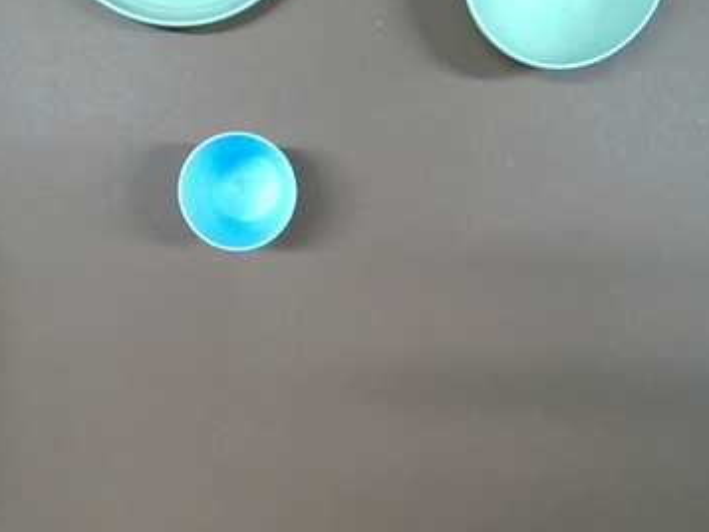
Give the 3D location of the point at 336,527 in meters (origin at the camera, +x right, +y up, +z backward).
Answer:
(-0.015, -0.218, -0.629)

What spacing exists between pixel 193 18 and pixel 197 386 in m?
0.276

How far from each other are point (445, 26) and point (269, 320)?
0.254 metres

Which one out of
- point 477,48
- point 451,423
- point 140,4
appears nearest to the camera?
point 140,4

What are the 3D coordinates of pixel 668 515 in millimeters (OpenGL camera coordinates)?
(260, -208, -650)

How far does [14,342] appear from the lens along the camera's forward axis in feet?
1.917

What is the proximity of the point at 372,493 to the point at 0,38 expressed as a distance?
0.454 meters

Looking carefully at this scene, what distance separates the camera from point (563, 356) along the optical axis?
0.622 meters

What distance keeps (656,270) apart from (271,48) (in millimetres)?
339

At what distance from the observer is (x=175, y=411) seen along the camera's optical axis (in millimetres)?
603

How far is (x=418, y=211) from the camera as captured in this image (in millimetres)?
596

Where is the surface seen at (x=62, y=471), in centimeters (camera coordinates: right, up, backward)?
(-24.0, -16.9, -60.3)

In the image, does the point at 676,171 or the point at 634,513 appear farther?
the point at 634,513

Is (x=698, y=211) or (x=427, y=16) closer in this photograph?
(x=427, y=16)

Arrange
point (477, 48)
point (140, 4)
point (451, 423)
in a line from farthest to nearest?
point (451, 423)
point (477, 48)
point (140, 4)

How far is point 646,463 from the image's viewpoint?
0.642 metres

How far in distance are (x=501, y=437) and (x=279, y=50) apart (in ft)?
1.143

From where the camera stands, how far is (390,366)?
612mm

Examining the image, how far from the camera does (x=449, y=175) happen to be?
59.4 centimetres

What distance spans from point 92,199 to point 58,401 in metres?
0.166

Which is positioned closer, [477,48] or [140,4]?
[140,4]

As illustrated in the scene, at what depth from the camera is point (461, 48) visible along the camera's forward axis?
22.90 inches

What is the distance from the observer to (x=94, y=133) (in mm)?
568
